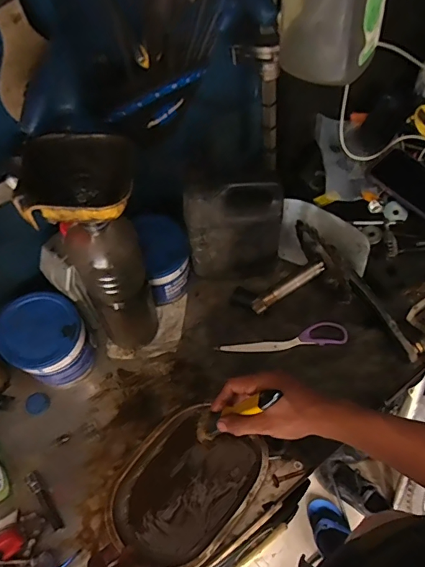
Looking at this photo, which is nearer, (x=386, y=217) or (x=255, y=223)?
(x=255, y=223)

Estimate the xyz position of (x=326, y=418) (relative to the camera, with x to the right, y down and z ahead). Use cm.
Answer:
(12.7, 15.0, 46.5)

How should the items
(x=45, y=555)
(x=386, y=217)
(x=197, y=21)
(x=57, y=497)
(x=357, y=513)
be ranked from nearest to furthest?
(x=197, y=21) → (x=45, y=555) → (x=57, y=497) → (x=386, y=217) → (x=357, y=513)

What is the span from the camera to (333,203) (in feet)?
2.291

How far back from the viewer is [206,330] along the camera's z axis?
67.7 centimetres

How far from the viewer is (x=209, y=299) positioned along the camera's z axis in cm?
70.2

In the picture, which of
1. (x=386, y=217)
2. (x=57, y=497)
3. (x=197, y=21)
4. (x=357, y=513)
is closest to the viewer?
(x=197, y=21)

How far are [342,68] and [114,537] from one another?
1.722ft

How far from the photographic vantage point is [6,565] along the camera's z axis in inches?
20.36

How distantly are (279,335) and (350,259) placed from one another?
156 millimetres

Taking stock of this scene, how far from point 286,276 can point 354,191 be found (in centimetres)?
17.8

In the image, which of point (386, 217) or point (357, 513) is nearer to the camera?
point (386, 217)

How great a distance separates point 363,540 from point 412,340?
28.2 centimetres

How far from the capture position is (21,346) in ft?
1.887

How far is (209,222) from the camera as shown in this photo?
0.600 meters

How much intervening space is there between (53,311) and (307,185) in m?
0.424

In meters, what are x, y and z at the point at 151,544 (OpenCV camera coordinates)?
(-0.077, 0.324, 0.516)

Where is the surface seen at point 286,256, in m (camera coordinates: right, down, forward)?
(0.123, -0.041, 0.729)

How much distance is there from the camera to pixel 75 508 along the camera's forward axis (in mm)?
549

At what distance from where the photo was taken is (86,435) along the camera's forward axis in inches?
23.67

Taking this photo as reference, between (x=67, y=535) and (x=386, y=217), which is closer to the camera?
(x=67, y=535)

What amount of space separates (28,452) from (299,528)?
0.942 meters

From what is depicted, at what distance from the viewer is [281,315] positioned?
0.667 m
